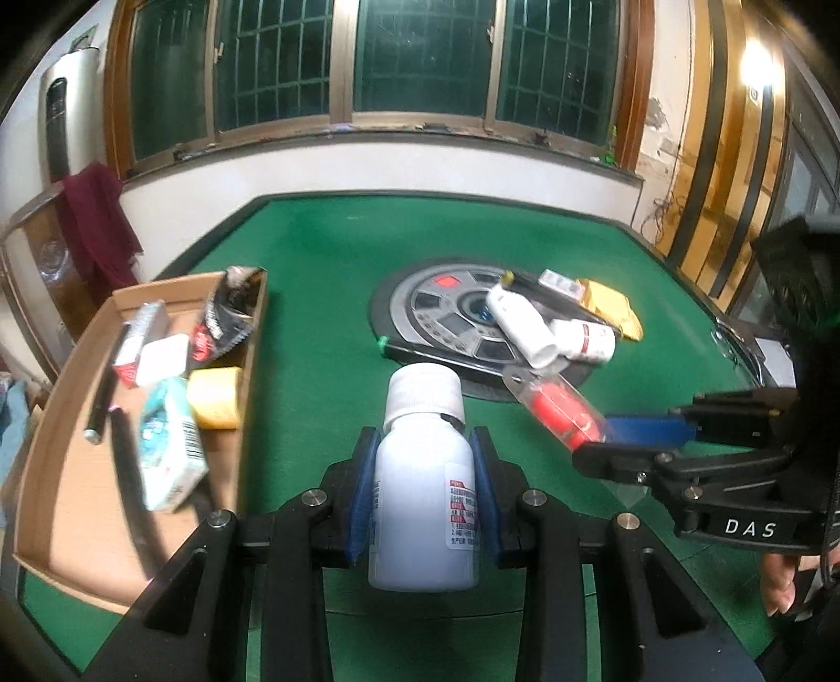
Q: how wide the white pill bottle seen at (423, 493) is, in cm? Number only.
A: 3.1
Q: How far is it from the yellow tape roll seen at (216, 401) over to the black packet seen at (229, 315), in cm? Number only.
A: 6.4
Q: Tell me how far into the scene the yellow tape roll seen at (216, 401) sits, measured from the camera. (in cm) Number only.
A: 16.2
Q: Between the teal box seen at (168, 451) and the white pill bottle seen at (423, 493), which is nearer the lens?
A: white pill bottle
Q: The teal box seen at (168, 451) from the white pill bottle seen at (423, 493), distance, in cm? Number only.
A: 15.0
